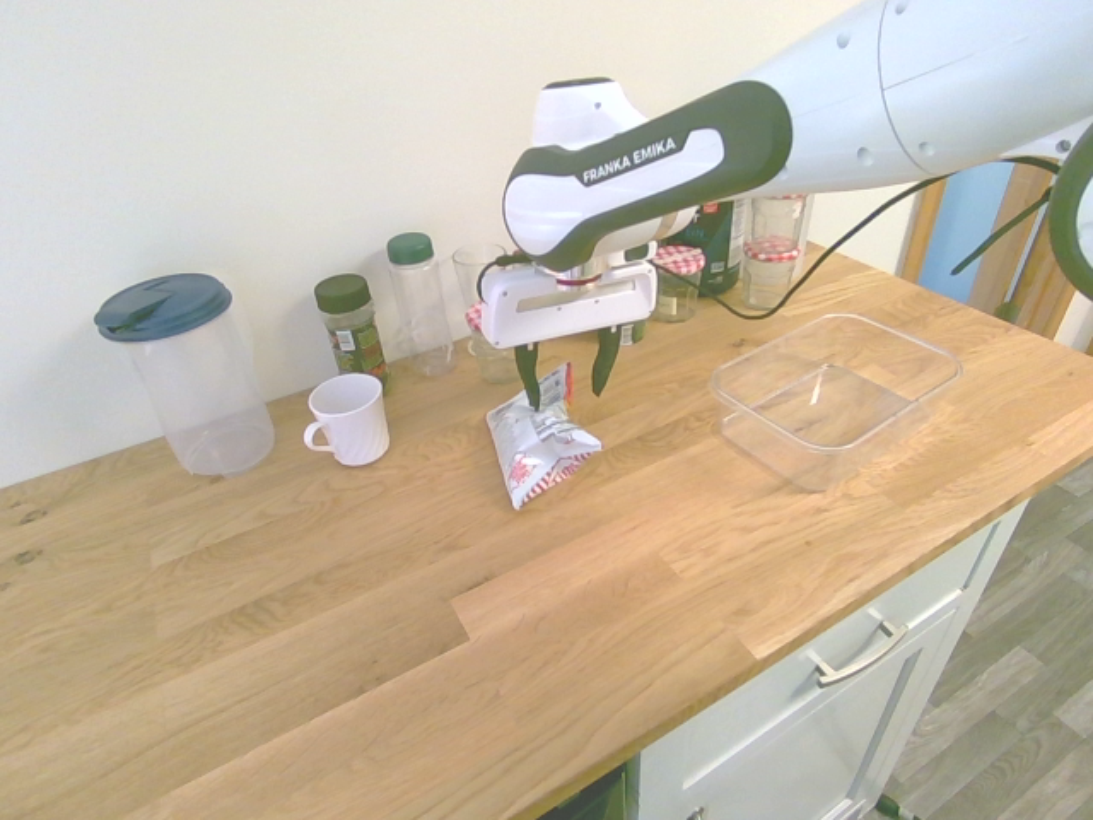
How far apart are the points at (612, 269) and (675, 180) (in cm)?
25.3
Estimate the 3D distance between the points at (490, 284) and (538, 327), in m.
0.07
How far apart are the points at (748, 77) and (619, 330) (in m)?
0.39
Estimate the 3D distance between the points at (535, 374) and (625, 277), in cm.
14.5
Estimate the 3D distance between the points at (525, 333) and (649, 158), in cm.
30.0
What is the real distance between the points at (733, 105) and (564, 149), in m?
0.16
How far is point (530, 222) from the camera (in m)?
0.53
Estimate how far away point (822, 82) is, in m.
0.38
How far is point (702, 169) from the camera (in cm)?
42.1
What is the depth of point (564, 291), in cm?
70.9
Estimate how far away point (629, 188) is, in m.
0.46
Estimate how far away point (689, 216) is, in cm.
58.6
